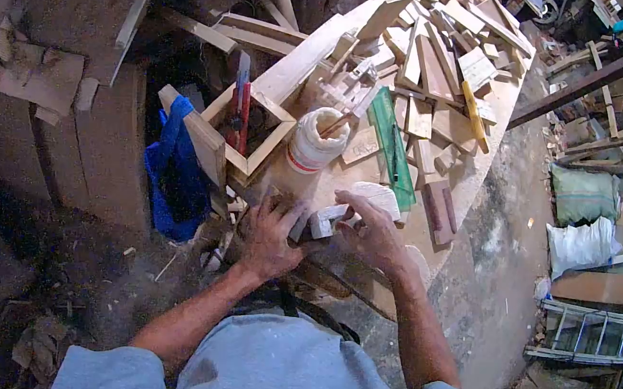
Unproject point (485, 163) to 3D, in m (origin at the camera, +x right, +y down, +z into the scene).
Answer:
(0.434, -0.074, 0.640)

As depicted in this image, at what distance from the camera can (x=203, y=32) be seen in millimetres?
653

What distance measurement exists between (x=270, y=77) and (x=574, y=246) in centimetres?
256.5

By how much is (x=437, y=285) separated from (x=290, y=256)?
147.4 cm

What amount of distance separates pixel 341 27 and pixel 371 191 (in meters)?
0.32

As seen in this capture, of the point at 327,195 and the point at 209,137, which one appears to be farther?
the point at 327,195

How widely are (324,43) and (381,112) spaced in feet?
0.60

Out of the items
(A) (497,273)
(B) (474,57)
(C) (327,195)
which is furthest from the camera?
(A) (497,273)

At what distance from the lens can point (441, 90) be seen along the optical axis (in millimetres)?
573

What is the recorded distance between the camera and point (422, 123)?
22.84 inches

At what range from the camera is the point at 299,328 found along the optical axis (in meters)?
0.40

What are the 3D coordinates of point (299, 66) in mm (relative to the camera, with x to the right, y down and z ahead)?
(-21, -219, 468)

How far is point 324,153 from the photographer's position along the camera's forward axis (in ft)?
1.38

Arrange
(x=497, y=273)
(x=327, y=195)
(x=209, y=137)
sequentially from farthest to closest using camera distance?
1. (x=497, y=273)
2. (x=327, y=195)
3. (x=209, y=137)

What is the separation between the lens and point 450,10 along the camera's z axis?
63.82 inches

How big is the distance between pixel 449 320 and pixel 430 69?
1.56 meters

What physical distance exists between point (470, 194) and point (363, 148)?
0.29 metres

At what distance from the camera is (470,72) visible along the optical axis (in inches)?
24.90

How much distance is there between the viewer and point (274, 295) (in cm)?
46.8

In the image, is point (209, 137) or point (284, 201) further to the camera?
point (284, 201)

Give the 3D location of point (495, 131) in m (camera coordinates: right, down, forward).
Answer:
(0.496, -0.166, 0.668)

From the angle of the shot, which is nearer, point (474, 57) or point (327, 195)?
point (327, 195)

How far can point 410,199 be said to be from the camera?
0.55 m
